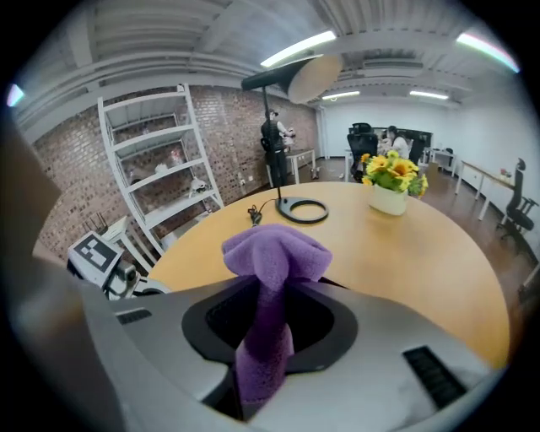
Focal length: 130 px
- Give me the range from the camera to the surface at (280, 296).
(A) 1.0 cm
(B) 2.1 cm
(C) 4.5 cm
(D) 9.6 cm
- D
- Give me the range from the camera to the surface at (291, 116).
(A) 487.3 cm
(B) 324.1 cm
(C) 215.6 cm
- B
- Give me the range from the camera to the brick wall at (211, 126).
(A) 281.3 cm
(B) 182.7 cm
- B
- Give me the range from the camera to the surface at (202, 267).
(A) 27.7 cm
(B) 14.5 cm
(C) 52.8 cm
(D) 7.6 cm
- A
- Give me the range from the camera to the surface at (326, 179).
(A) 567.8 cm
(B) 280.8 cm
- B
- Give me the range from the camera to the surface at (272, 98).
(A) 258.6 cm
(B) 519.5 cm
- A
